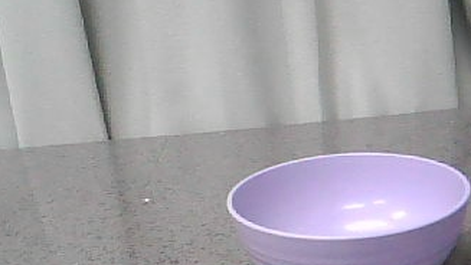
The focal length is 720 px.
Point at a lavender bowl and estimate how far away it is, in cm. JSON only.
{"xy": [316, 208], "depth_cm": 44.8}
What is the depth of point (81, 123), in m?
0.763
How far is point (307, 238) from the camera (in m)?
0.339
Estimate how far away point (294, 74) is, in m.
0.767
